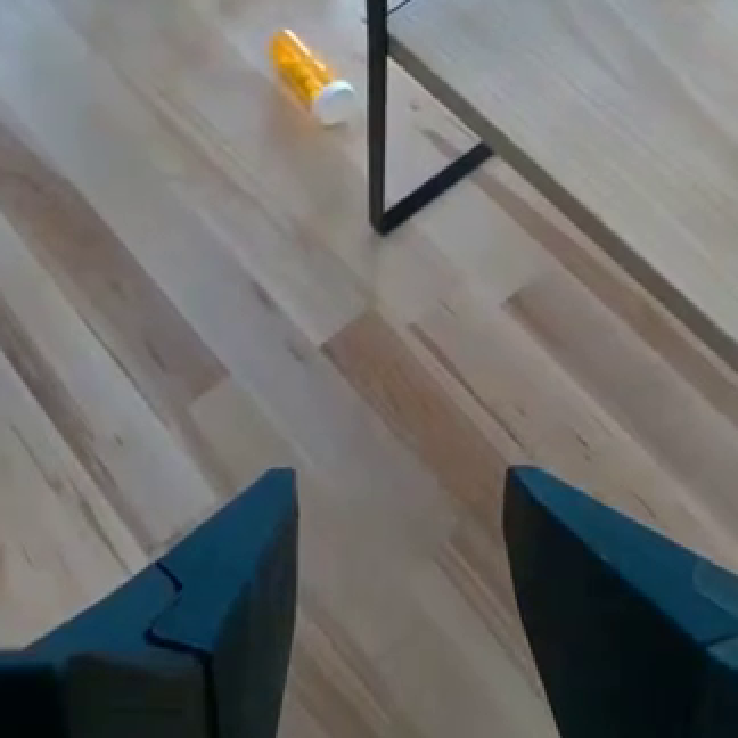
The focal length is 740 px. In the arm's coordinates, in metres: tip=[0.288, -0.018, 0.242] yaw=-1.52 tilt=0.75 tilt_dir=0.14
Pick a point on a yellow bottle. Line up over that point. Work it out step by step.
Yellow bottle: at (324, 94)
Spot straight below the gripper: (405, 617)
Offset right in the image ≈ -0.041 m
Offset up in the image ≈ 0.297 m
Image right, in the arm's axes = (cos(yaw), sin(yaw)) = (cos(-1.52), sin(-1.52)) = (0.051, -0.999)
Image up, in the arm's axes = (-sin(yaw), cos(yaw)) = (0.999, 0.051)
Move = offset right * image right + offset up * image up = -0.041 * (0.051, -0.999) + 0.297 * (0.999, 0.051) = (0.295, 0.056) m
Goal = tip + move = (0.288, -0.018) + (0.295, 0.056) = (0.583, 0.038) m
Length of the move = sqrt(0.295^2 + 0.056^2) = 0.300 m
Lined up before the move (within 0.02 m)? 0.300 >= 0.02, so no
